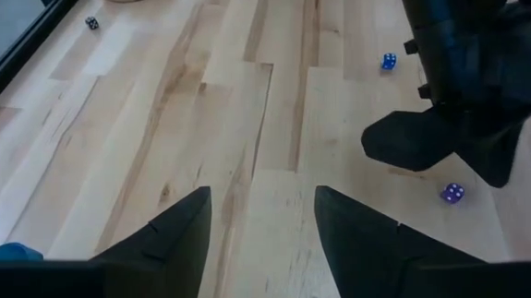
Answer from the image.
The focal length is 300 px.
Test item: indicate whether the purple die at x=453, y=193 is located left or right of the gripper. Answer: Hmm, right.
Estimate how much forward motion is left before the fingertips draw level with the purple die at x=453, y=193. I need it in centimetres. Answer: 13.7 cm ahead.
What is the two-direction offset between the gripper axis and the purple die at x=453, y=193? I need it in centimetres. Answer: The gripper should go 18.2 cm to the right and 7.5 cm down.
